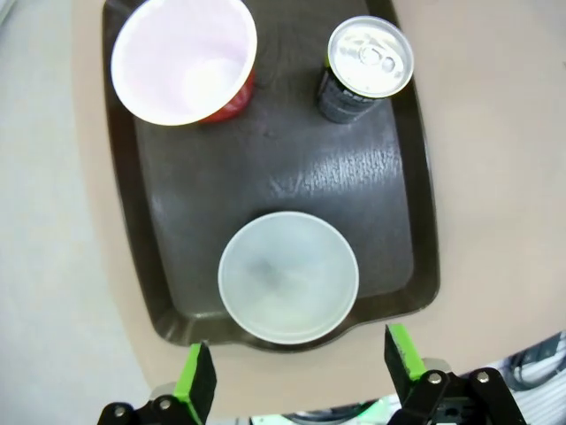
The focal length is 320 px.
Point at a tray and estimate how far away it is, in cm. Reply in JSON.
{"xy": [354, 190], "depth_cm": 29.8}
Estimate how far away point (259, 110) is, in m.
0.282
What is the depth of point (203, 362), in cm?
11.6
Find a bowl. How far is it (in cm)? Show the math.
Pixel: (288, 276)
Edge pixels: (288, 212), (288, 344)
Size in pixels = 344 − 212 = 132 px
True size ≈ 12.3 cm
Distance from the camera = focal length × true size / size in pixels = 320 × 12.3 / 132 = 29.8 cm
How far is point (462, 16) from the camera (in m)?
0.273
